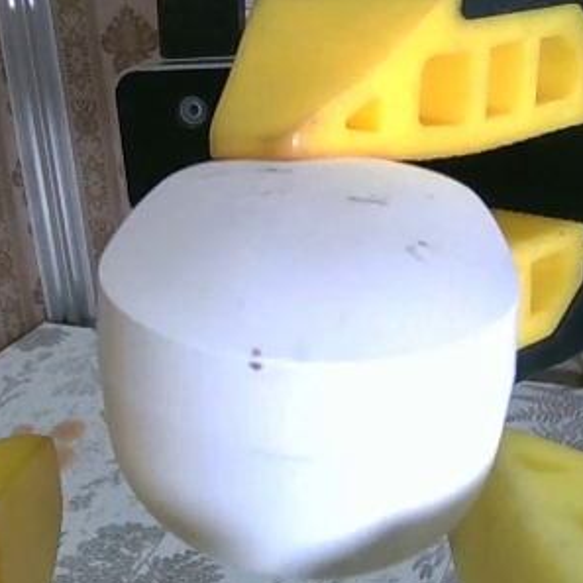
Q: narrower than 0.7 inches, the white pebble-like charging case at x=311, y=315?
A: no
